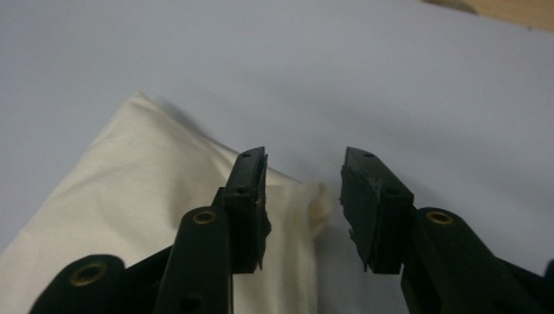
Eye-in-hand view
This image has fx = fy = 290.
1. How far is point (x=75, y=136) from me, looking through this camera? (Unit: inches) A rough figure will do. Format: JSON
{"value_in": 7}
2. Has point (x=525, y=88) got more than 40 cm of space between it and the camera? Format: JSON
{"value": false}
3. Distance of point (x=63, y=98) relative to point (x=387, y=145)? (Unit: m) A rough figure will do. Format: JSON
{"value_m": 0.22}
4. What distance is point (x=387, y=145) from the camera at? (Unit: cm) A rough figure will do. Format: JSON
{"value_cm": 15}
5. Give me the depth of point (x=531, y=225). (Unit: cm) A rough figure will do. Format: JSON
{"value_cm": 12}
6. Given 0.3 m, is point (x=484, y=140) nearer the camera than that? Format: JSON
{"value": true}
